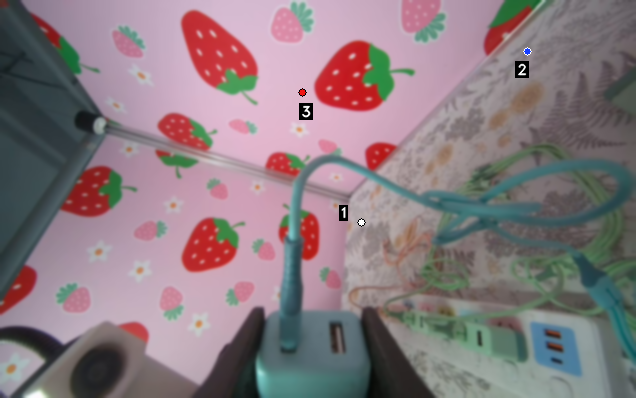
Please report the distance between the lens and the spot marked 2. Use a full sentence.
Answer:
In this image, the depth of the spot marked 2 is roughly 12.9 inches.
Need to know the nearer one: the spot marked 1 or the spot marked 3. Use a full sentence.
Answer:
In the depth comparison of the spot marked 1 and the spot marked 3, the closer one is the spot marked 3.
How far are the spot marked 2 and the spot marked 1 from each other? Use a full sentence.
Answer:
The vector from the spot marked 2 to the spot marked 1 has a length of 21.2 inches.
